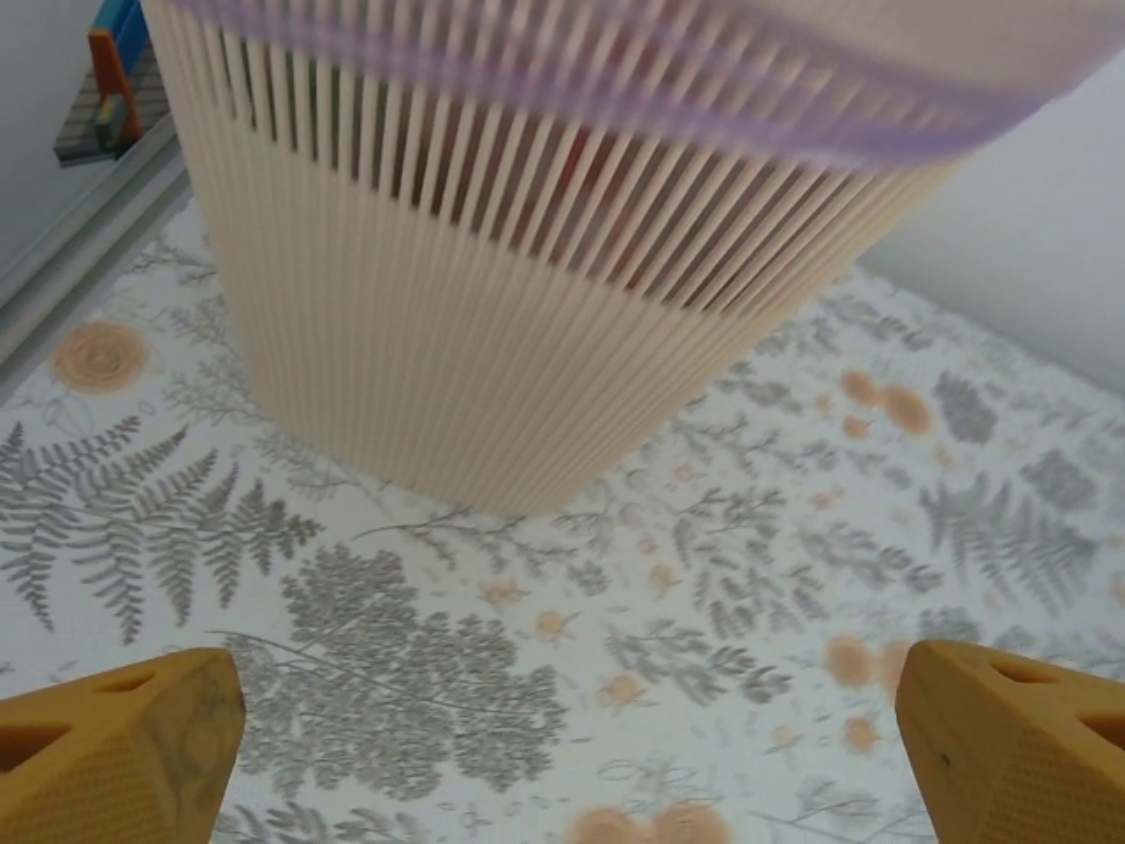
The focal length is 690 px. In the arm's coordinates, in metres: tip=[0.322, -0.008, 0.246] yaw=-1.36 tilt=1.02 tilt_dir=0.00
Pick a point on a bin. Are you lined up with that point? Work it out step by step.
Bin: at (501, 220)
Where the gripper would land if it went straight down: (386, 786)
Error right in the picture ≈ -0.008 m (measured in the arm's xy plane; from this camera angle, the point appears right of the landing spot)
Error up in the picture ≈ 0.113 m
Picture right, in the arm's axes = (cos(yaw), sin(yaw)) = (cos(-1.36), sin(-1.36)) = (0.209, -0.978)
Picture up, in the arm's axes = (-sin(yaw), cos(yaw)) = (0.978, 0.209)
Move = error right * picture right + error up * picture up = -0.008 * (0.209, -0.978) + 0.113 * (0.978, 0.209) = (0.109, 0.031) m
New position = tip + move = (0.322, -0.008) + (0.109, 0.031) = (0.431, 0.023) m
Distance to move = sqrt(0.109^2 + 0.031^2) = 0.113 m
Lined up (within 0.02 m)? 0.113 >= 0.02, so no
